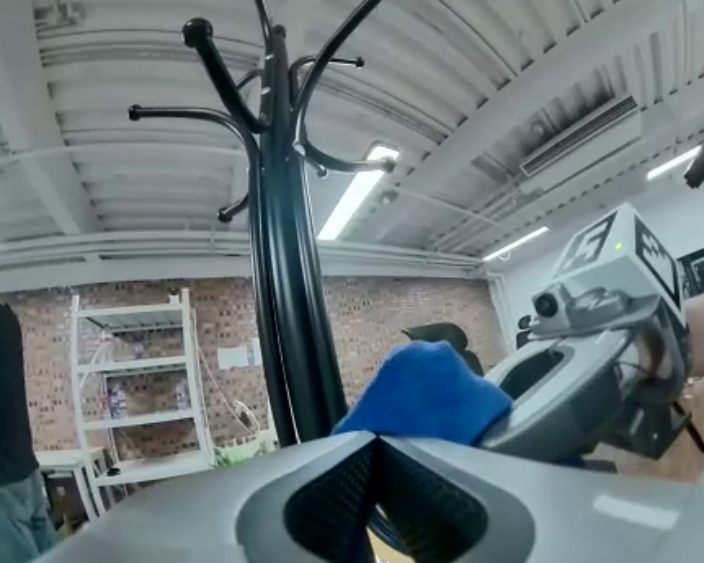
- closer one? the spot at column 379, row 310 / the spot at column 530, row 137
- Out of the spot at column 379, row 310 and the spot at column 530, row 137, closest to the camera is the spot at column 530, row 137.
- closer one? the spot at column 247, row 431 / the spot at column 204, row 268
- Out of the spot at column 247, row 431 and the spot at column 204, row 268, closest to the camera is the spot at column 247, row 431.
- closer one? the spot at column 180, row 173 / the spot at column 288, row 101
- Out of the spot at column 180, row 173 and the spot at column 288, row 101, closest to the camera is the spot at column 288, row 101.
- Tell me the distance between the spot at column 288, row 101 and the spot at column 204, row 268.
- Measured in 3D, the distance from the spot at column 288, row 101 to the spot at column 204, row 268 is 2.87 m.
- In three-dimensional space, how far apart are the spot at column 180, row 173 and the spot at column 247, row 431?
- A string stretched from the spot at column 180, row 173 to the spot at column 247, row 431 would measure 2.60 m.
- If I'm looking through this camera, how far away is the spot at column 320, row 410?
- The camera depth at the spot at column 320, row 410 is 0.15 m.
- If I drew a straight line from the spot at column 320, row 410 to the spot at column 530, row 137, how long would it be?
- The straight-line distance between the spot at column 320, row 410 and the spot at column 530, row 137 is 3.32 m.
